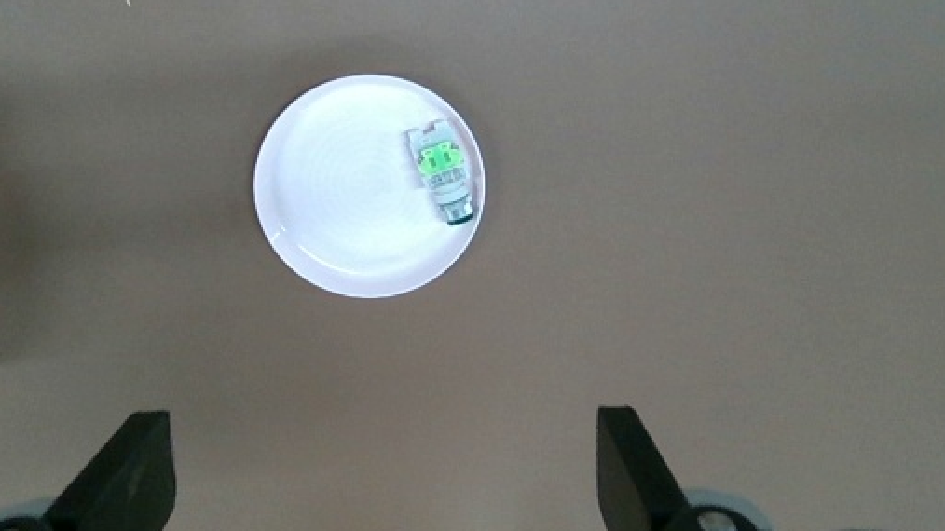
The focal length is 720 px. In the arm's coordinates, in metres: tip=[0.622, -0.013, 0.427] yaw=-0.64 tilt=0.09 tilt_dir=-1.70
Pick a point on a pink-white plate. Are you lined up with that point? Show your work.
Pink-white plate: pixel (336, 222)
Going straight down, the gripper lands at: (389, 130)
Offset right in the image ≈ -0.045 m
Offset up in the image ≈ -0.076 m
Image right, in the arm's axes = (cos(yaw), sin(yaw)) = (cos(-0.64), sin(-0.64)) = (0.802, -0.597)
Image up, in the arm's axes = (-sin(yaw), cos(yaw)) = (0.597, 0.802)
Move = offset right * image right + offset up * image up = -0.045 * (0.802, -0.597) + (-0.076) * (0.597, 0.802) = (-0.081, -0.034) m
Goal = tip + move = (0.622, -0.013) + (-0.081, -0.034) = (0.541, -0.047) m
Length of the move = sqrt((-0.081)^2 + (-0.034)^2) = 0.088 m
Lined up (within 0.02 m)? 0.088 >= 0.02, so no
